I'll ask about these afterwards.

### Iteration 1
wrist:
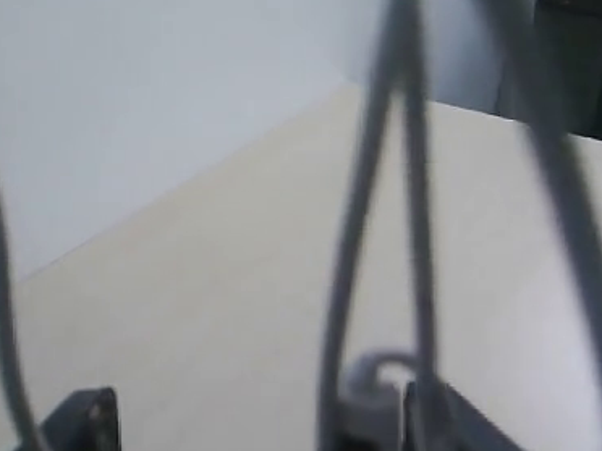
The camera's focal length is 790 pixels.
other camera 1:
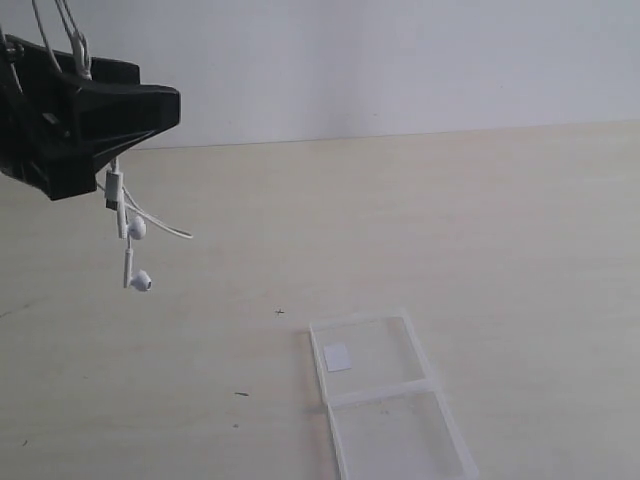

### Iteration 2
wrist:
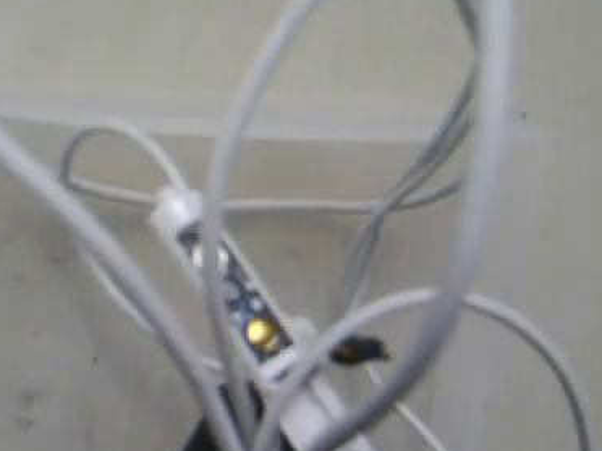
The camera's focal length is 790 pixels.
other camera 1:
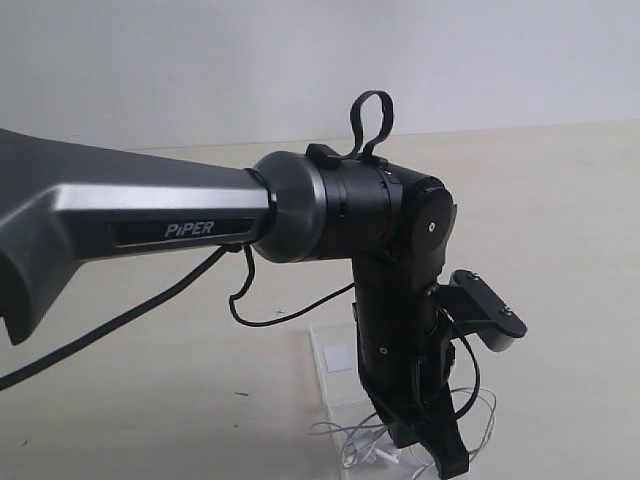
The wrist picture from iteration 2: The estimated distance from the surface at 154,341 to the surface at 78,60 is 2 inches.
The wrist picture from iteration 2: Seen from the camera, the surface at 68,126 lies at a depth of 5 inches.
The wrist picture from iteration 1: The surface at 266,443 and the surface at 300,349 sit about 4 inches from each other.
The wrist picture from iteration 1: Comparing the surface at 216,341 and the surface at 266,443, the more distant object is the surface at 216,341.
